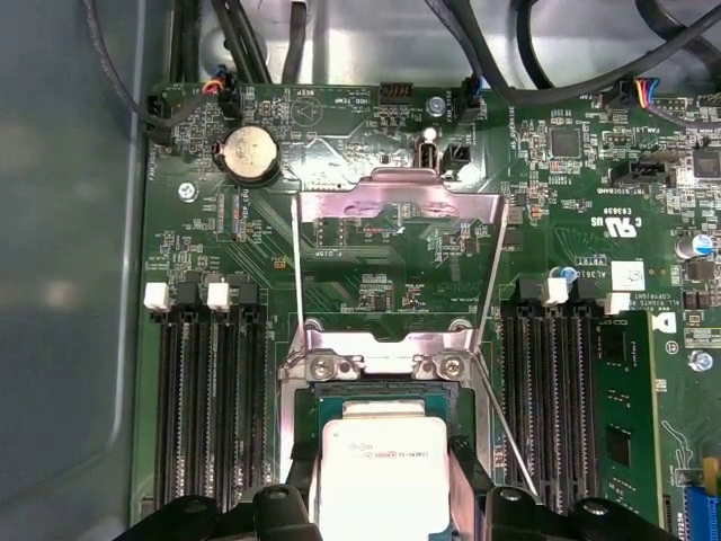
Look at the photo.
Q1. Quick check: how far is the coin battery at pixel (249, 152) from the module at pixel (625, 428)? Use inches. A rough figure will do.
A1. 6in

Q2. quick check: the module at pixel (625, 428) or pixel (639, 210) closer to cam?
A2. the module at pixel (625, 428)

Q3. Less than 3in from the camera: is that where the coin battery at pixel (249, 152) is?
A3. no

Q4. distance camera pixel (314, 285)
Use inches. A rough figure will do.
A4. 7in

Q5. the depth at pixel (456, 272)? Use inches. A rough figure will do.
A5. 7in

